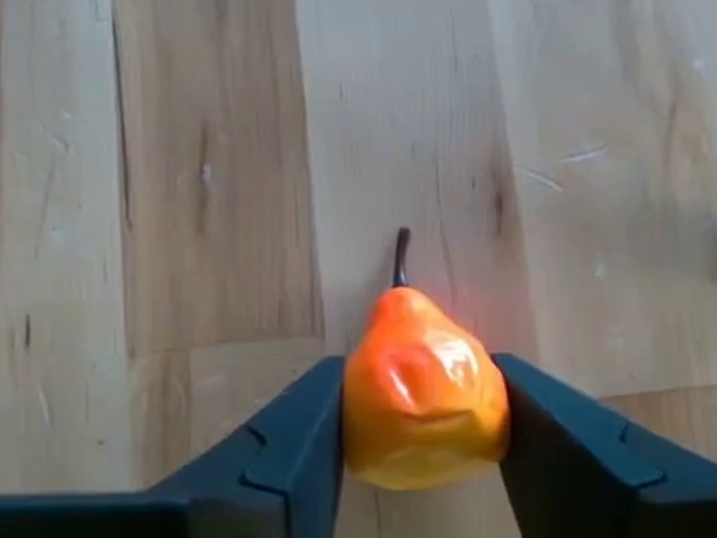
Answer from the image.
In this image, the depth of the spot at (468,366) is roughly 0.09 metres.
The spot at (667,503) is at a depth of 0.05 metres.
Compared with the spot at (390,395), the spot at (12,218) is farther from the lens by 0.04 metres.
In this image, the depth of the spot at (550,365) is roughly 0.11 metres.
